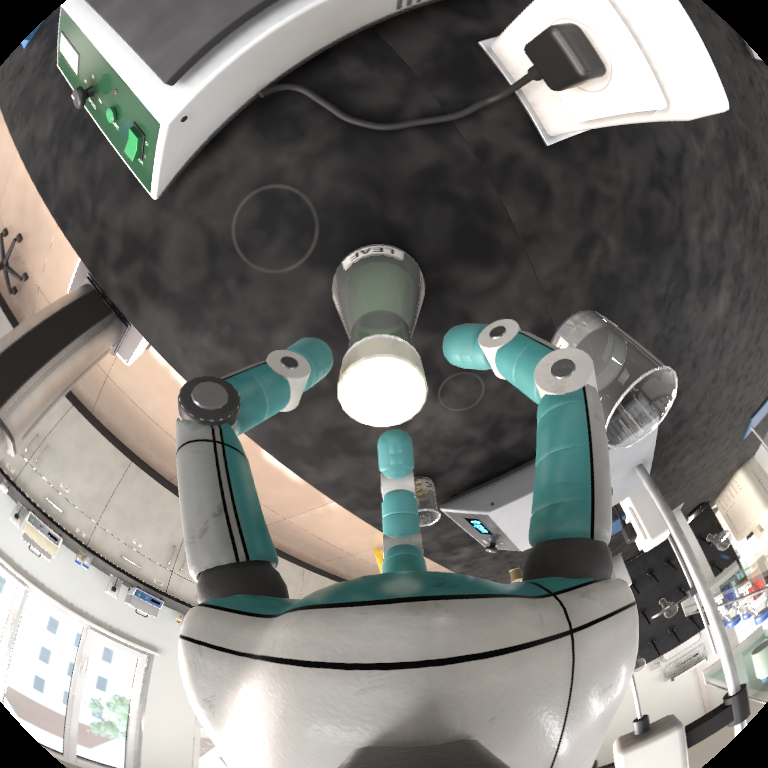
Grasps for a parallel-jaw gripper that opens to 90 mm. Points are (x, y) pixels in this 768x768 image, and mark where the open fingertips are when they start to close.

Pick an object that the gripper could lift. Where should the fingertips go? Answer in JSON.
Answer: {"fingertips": [[322, 359], [439, 354]]}

